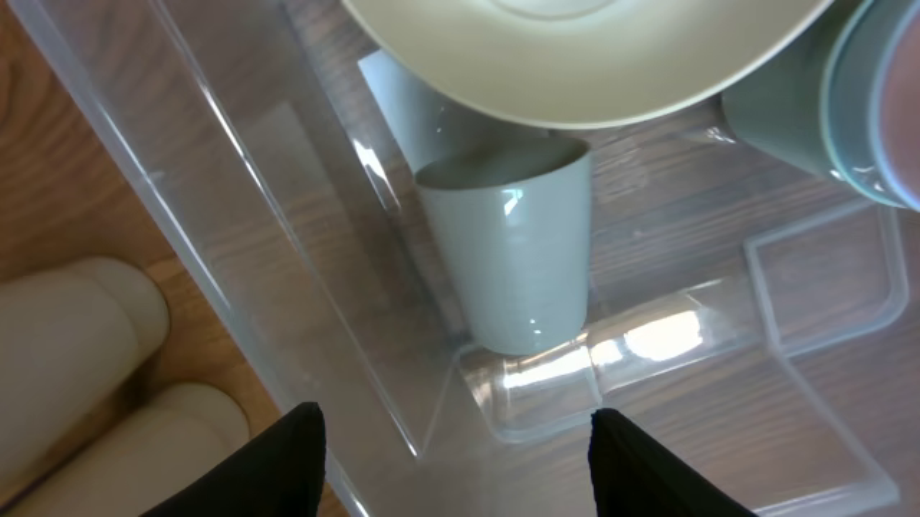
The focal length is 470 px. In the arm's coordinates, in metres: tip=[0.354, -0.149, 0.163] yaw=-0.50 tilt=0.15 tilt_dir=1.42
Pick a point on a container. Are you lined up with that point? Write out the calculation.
Container: at (224, 95)
Where the gripper would land: (472, 267)
Error right in the picture ≈ -0.133 m
Error up in the picture ≈ 0.066 m
Picture right, in the arm's axes = (cos(yaw), sin(yaw)) = (cos(-0.50), sin(-0.50)) = (0.878, -0.479)
Picture up, in the arm's axes = (-sin(yaw), cos(yaw)) = (0.479, 0.878)
Move = error right × picture right + error up × picture up = -0.133 × (0.878, -0.479) + 0.066 × (0.479, 0.878) = (-0.085, 0.122) m
Target = tip + move = (0.354, -0.149) + (-0.085, 0.122) = (0.269, -0.027) m
Distance to move = √((-0.085)² + 0.122²) = 0.149 m
Lined up (within 0.02 m)? 0.149 ≥ 0.02, so no
